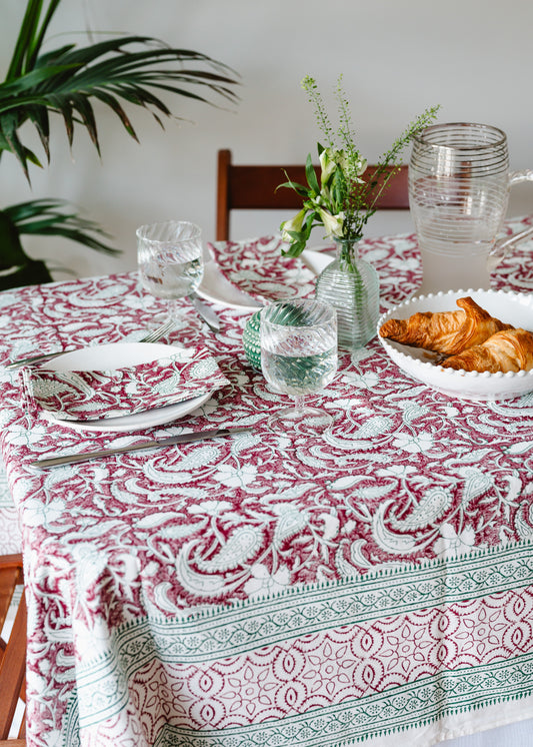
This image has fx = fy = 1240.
Question: distance from the silver knife at pixel (140, 446) to the flower arrangement at pixel (340, 177)? A rough figure will do.
Answer: 1 foot

